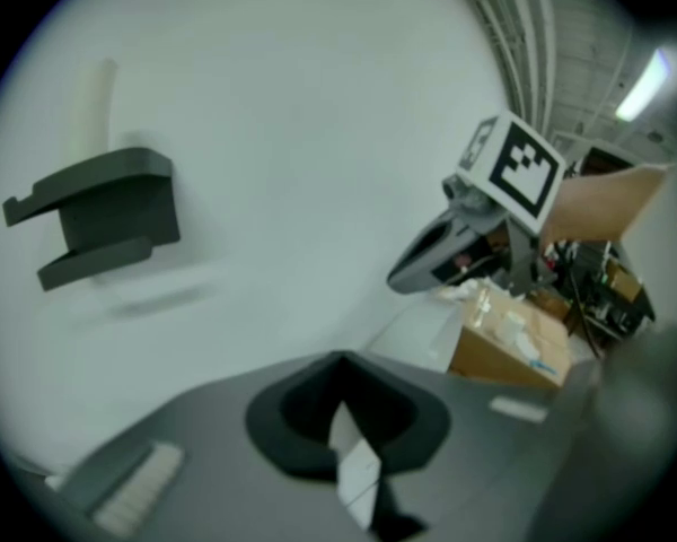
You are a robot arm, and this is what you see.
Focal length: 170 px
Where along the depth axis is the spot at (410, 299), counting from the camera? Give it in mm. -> About 670 mm.
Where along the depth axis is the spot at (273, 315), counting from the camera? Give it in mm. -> About 297 mm.
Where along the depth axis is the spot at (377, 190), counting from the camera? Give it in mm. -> About 326 mm.
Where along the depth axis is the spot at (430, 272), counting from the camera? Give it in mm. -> About 140 mm.
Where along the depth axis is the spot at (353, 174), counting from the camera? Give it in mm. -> About 278 mm.
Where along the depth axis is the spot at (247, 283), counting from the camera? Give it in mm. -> About 246 mm.
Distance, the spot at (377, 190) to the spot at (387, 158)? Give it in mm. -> About 72 mm.
